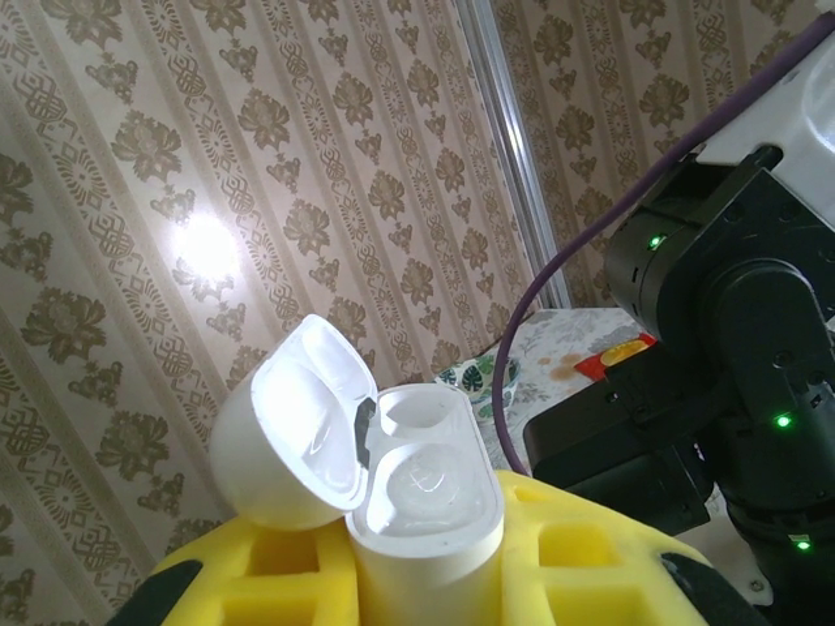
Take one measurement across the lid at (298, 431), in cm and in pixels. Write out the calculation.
Physical size ≈ 2.1 cm
Edge pixels: (248, 382), (364, 495)
Size in the image = √((364 − 248)² + (495 − 382)²) = 162 px
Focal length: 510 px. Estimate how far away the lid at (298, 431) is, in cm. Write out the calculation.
Distance = focal length × physical size / size in the image = 510 × 2.1 / 162 = 6.6 cm
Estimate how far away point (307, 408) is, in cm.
7.1
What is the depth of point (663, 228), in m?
0.20
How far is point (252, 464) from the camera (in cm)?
5.7
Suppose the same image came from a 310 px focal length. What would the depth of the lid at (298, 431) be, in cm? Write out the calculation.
Distance = focal length × physical size / size in the image = 310 × 2.1 / 162 = 4.0 cm
